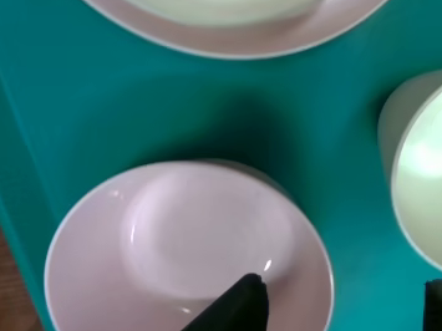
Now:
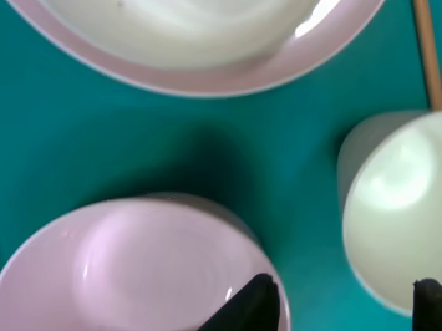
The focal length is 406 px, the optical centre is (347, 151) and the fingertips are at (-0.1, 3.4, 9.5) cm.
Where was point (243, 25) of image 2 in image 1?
out of view
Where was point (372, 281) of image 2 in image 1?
[423, 246]
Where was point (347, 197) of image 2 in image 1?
[393, 162]
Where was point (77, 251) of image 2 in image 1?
[125, 214]
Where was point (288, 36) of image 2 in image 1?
out of view
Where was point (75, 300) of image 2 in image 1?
[123, 262]
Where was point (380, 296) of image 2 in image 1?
[432, 260]
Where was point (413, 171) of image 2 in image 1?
out of view
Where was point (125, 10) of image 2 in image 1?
out of view
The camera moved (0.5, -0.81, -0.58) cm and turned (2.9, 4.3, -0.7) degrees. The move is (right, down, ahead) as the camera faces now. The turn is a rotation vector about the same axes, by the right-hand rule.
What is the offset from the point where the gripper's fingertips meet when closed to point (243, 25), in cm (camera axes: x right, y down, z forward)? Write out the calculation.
In image 1: out of view, so can't triangulate
Depth by eye ≈ 18.7 cm
Right of the camera = (x - centre x) × depth / focal length = (243 - 347) × 18.7 / 406 = -4.8 cm
Down from the camera = (y - centre y) × depth / focal length = (25 - 151) × 18.7 / 406 = -5.8 cm
Offset = (right, down, depth) - fingertips = (-4.8, -5.8, 18.7) - (-0.1, 3.4, 9.5) = (-4.7, -9.2, 9.2) cm
Is that point where the fingertips would close? no
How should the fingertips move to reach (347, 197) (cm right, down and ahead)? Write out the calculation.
In image 1: (393, 162)
Lens distortion: small
Corrected for the turn = (393, 162) rotated by (-2.9, -4.3, 0.7) degrees = (362, 183)
Parallax in x = 362 - 347 = 15 px
Pixels from centre = 362 - 347 = 15 px
Depth = (focal length × move right - pixels from centre × move ahead) / parallax = (406 × 0.5 - 15 × (-0.58)) / 15 = (203 - (-8.7)) / 15 = 211.7 / 15 = 14.1 cm
Right of the camera = (x - centre x) × depth / focal length = (347 - 347) × 14.1 / 406 = 0.0 cm
Down from the camera = (y - centre y) × depth / focal length = (197 - 151) × 14.1 / 406 = 1.6 cm
Offset = (right, down, depth) - fingertips = (0.0, 1.6, 14.1) - (-0.1, 3.4, 9.5) = (0.1, -1.8, 4.6) cm
Is that point where the fingertips would close? no
